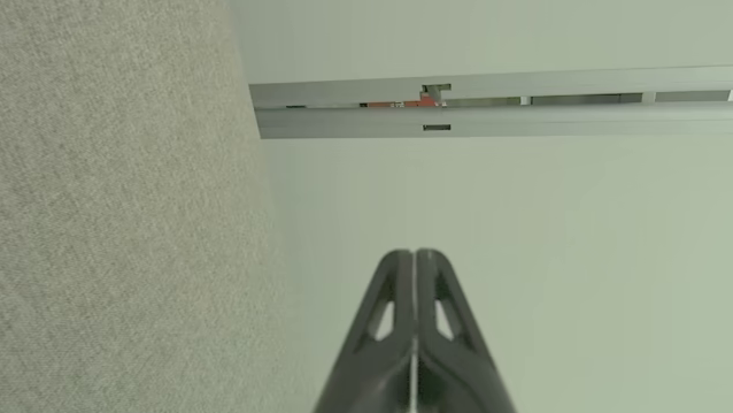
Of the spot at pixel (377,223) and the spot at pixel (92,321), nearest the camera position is the spot at pixel (92,321).
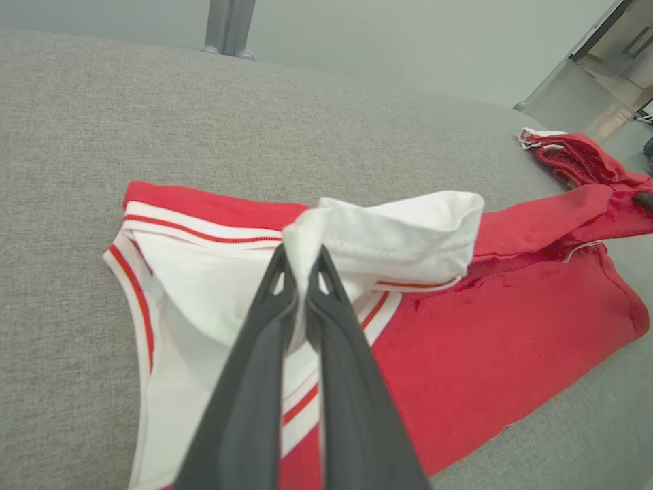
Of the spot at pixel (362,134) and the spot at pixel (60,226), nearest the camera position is the spot at pixel (60,226).
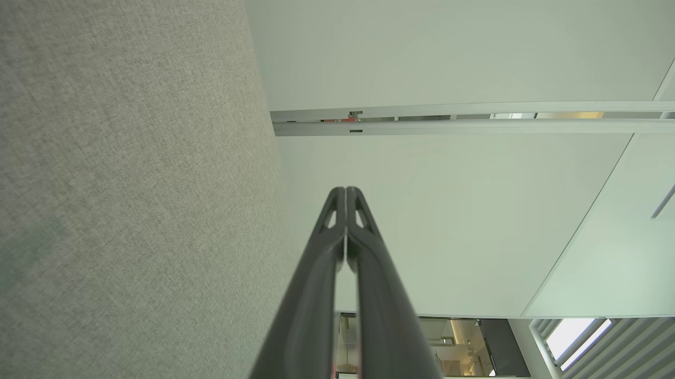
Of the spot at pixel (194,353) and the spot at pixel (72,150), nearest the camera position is the spot at pixel (72,150).
